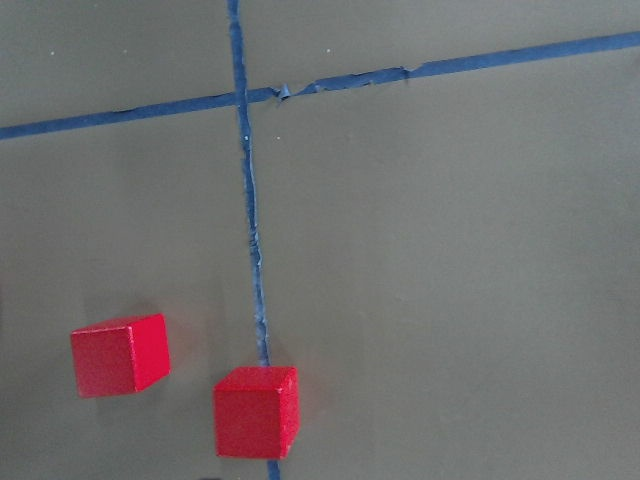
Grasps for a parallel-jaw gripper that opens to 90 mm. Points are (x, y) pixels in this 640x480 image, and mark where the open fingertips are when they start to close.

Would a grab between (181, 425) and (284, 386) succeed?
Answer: No

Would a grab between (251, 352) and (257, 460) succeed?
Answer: Yes

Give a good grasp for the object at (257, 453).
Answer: [[255, 465], [264, 347]]

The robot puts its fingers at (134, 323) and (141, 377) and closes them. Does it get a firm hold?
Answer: No

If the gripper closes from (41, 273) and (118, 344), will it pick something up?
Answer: No

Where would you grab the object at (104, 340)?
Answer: [[85, 320], [165, 392]]

